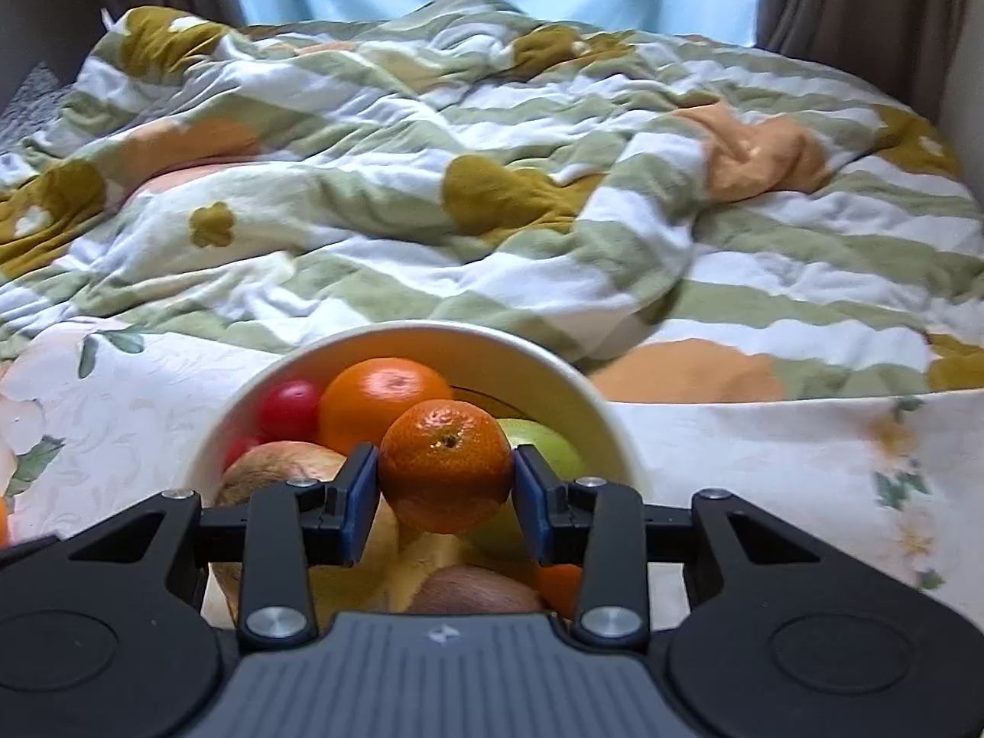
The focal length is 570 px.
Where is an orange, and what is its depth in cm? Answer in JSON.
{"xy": [443, 457], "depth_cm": 12.4}
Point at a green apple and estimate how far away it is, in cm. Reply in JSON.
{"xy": [499, 540], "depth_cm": 18.3}
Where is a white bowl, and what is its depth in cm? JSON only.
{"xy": [495, 371], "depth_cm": 25.1}
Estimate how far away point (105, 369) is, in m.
0.32
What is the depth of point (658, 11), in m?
1.10
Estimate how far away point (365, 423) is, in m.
0.21
